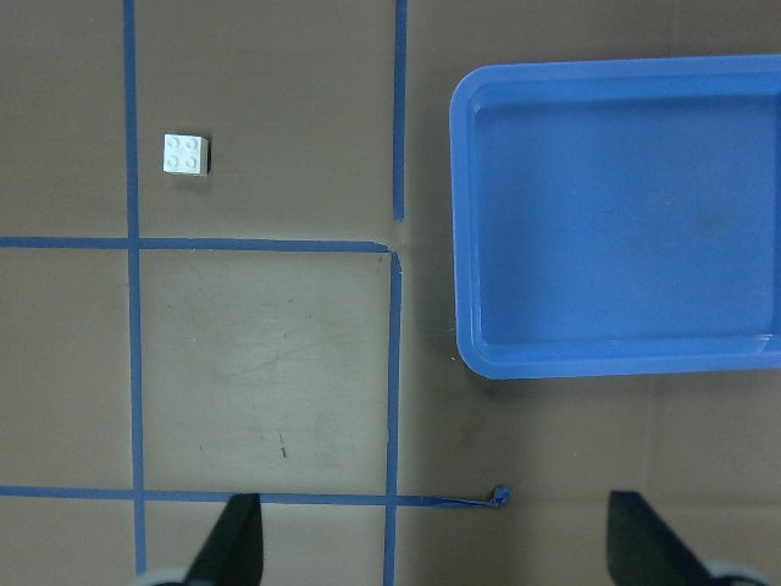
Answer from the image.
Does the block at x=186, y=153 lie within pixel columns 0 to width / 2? yes
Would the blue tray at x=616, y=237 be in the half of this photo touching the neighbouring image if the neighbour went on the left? no
